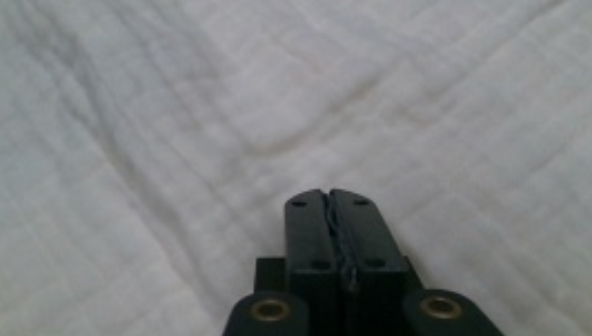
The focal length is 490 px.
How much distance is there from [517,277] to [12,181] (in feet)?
0.431

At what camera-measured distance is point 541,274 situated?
110mm

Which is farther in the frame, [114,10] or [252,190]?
[114,10]

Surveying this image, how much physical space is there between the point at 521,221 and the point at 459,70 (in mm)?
46

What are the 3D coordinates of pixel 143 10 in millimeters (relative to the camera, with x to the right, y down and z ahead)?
(-49, -50, 155)

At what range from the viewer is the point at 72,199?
126 millimetres

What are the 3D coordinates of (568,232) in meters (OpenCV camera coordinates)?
(0.064, 0.015, 0.114)

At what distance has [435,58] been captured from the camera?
0.457ft

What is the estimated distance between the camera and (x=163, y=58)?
0.146m

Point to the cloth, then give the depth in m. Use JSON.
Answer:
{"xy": [148, 72], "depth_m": 0.144}

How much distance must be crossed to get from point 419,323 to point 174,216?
7.5 cm

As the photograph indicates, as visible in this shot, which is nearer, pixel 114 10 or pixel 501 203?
pixel 501 203

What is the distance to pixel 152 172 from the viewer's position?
128 millimetres

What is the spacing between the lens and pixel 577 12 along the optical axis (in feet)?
0.473

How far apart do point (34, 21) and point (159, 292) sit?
0.103 metres

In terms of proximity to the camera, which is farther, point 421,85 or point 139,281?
point 421,85

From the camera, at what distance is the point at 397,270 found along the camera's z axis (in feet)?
0.235

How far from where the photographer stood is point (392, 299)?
7.2 centimetres
